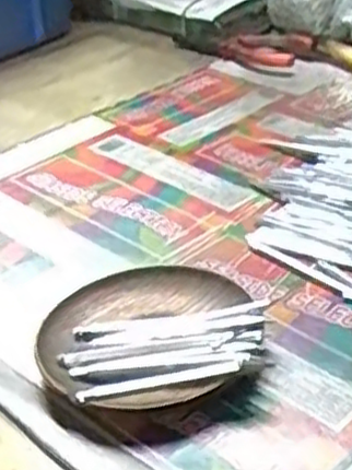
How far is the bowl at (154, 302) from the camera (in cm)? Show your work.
Opposite edges: (61, 301), (250, 301)
Real size ~ 10.1 cm
Apparent size = 250 - 61 = 189 px
Focal length ~ 790 px
Distance from the camera = focal length * real size / apparent size = 790 * 10.1 / 189 = 42.2 cm
